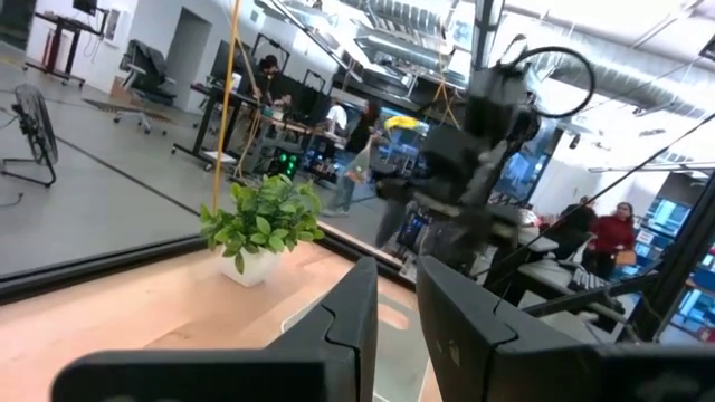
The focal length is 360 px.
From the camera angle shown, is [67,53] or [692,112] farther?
[67,53]

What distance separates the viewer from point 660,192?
12.346ft

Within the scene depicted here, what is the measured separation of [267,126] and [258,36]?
1223 mm

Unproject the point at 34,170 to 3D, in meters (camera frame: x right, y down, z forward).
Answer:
(-2.136, -0.224, 2.341)

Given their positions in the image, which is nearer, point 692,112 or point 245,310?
point 245,310

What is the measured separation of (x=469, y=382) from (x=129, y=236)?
239.7 centimetres

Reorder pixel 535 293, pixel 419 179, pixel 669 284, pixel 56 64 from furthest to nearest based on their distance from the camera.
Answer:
pixel 56 64, pixel 535 293, pixel 669 284, pixel 419 179

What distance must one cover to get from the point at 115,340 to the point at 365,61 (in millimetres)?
4892

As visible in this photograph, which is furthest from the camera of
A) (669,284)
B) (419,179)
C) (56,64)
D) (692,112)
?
(56,64)

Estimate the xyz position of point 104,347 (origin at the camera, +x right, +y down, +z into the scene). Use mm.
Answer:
(-225, 126, 314)

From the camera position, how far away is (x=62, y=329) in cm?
31.4

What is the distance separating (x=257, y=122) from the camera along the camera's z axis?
13.617 feet

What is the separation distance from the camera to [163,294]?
41.8 cm

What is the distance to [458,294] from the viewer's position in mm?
77

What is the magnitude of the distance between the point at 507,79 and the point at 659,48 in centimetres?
393.1

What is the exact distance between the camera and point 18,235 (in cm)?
167.7

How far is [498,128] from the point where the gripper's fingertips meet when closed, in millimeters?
318

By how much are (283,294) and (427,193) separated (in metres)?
0.265

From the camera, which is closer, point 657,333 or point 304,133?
point 657,333

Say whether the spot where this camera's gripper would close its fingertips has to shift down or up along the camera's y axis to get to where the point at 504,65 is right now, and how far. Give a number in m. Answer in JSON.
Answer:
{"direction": "up", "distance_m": 0.167}

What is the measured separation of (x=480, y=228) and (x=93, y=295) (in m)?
0.405

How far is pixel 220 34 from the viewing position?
4.566m

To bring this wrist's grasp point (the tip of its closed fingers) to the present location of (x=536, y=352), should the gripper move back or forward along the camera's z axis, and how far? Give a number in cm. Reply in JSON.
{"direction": "back", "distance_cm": 6.3}

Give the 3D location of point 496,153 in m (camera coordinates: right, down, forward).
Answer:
(0.151, -0.057, 0.402)

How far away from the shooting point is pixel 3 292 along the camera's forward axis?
0.313m

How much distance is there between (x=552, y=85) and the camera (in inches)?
152.93

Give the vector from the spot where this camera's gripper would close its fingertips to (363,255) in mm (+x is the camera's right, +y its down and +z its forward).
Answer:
(-3, 95, 706)
